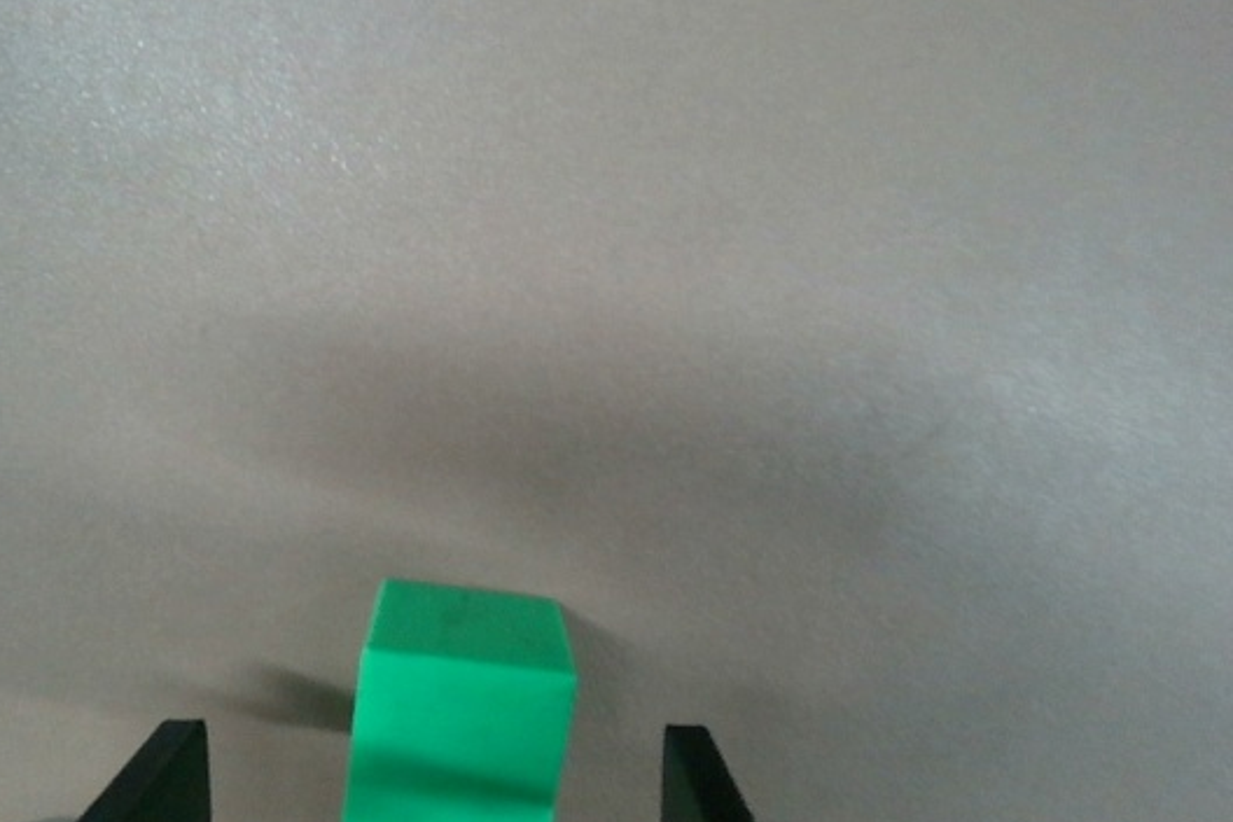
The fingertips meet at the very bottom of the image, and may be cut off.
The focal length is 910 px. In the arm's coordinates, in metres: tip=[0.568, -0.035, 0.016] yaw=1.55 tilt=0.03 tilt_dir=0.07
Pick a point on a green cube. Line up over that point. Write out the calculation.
Green cube: at (458, 722)
Where the gripper would land: (435, 793)
Gap right in the image ≈ 0.005 m
Gap up in the image ≈ 0.024 m
Image right, in the arm's axes = (cos(yaw), sin(yaw)) = (cos(1.55), sin(1.55)) = (0.021, 1.000)
Image up, in the arm's axes = (-sin(yaw), cos(yaw)) = (-1.000, 0.021)
Move = gap right × image right + gap up × image up = 0.005 × (0.021, 1.000) + 0.024 × (-1.000, 0.021) = (-0.024, 0.006) m
New position = tip + move = (0.568, -0.035) + (-0.024, 0.006) = (0.544, -0.029) m
Length of the move = √((-0.024)² + 0.006²) = 0.025 m
Lined up to begin with (within 0.02 m)? 0.025 ≥ 0.02, so no
